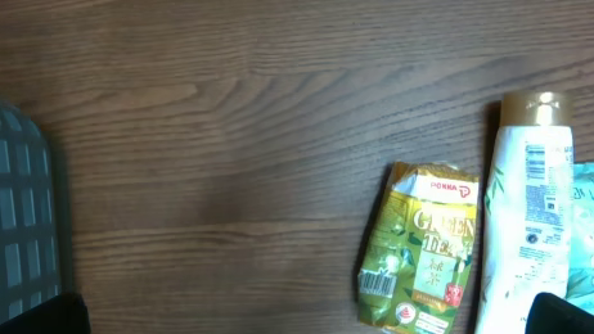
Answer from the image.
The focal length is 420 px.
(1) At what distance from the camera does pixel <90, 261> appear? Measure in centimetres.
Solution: That's 36.3 centimetres.
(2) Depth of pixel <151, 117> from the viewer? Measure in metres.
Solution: The camera is 0.367 metres from pixel <151, 117>.
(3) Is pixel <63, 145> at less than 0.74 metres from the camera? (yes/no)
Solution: Yes.
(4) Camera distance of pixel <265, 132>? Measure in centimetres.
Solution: It's roughly 36.0 centimetres from the lens.
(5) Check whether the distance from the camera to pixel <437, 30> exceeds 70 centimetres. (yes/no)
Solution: No.
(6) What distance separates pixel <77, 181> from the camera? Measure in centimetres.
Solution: It's roughly 36.8 centimetres from the lens.
